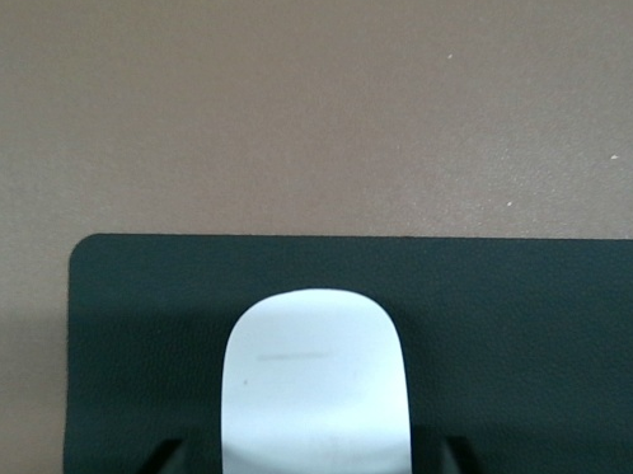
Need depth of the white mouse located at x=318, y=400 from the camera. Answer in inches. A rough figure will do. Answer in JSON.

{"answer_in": 6}

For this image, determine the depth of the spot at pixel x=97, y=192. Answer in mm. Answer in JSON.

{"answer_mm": 177}

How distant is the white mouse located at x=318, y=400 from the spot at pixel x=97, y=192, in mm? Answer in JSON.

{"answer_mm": 105}

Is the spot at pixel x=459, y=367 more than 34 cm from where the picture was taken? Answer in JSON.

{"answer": false}

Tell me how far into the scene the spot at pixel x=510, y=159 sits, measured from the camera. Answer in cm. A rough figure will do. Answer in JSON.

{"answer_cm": 17}

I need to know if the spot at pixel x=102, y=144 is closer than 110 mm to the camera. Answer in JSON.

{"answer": false}

